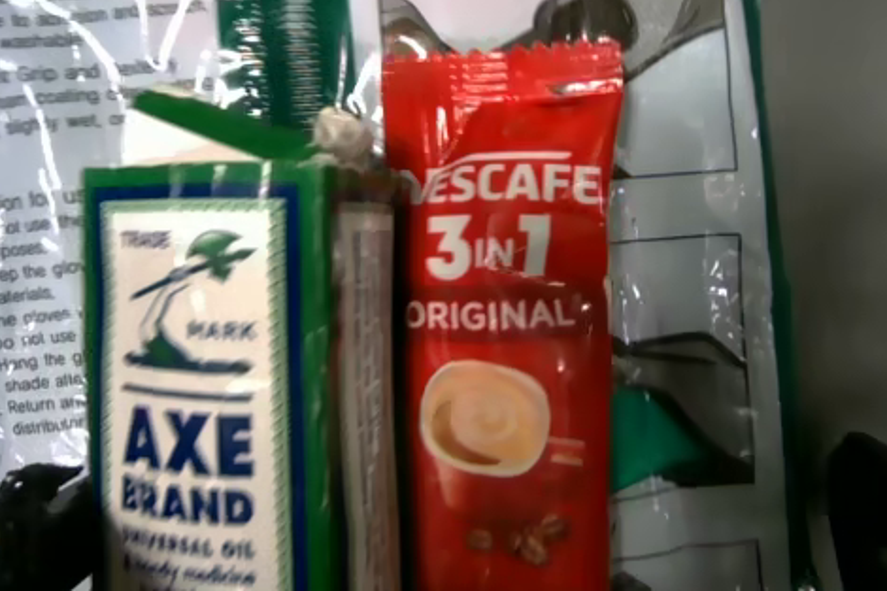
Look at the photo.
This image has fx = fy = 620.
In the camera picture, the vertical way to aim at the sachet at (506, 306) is up.
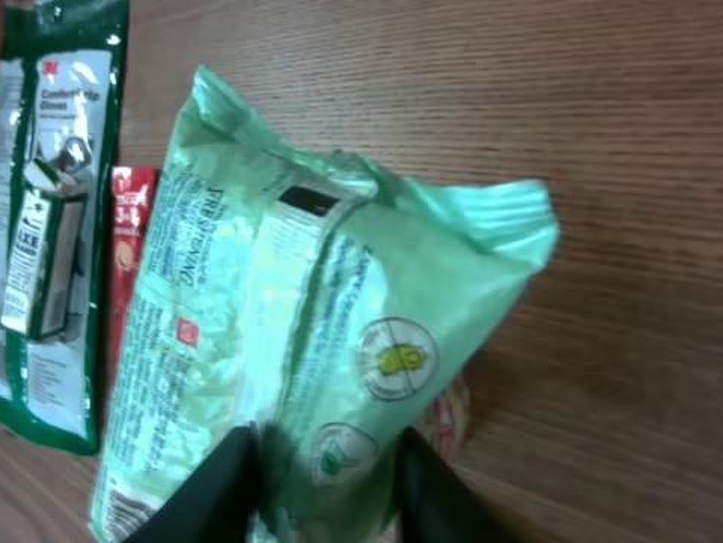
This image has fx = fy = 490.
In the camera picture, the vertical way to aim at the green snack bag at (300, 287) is up.
